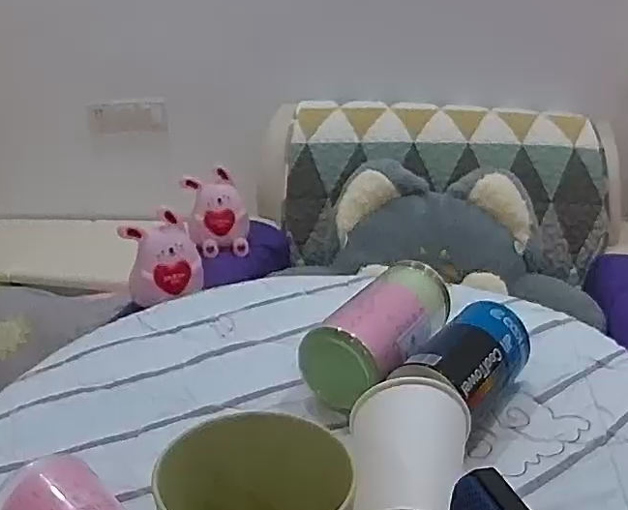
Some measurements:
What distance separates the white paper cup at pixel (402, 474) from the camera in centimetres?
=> 27.5
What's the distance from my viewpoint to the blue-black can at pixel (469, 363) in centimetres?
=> 36.1
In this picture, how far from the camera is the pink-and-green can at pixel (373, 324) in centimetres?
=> 40.6
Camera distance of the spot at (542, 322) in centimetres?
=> 51.2
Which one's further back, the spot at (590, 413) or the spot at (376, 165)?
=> spot at (376, 165)
